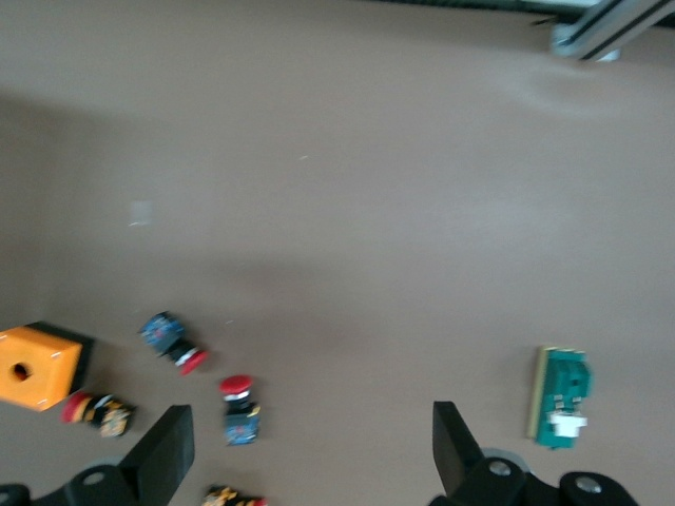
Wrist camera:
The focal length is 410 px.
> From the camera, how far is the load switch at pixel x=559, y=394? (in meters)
Approx. 0.478 meters.
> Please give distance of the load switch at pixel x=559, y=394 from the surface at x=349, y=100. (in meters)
Approx. 0.429 meters.
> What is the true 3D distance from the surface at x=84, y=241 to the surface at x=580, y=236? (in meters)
Approx. 0.617 meters.
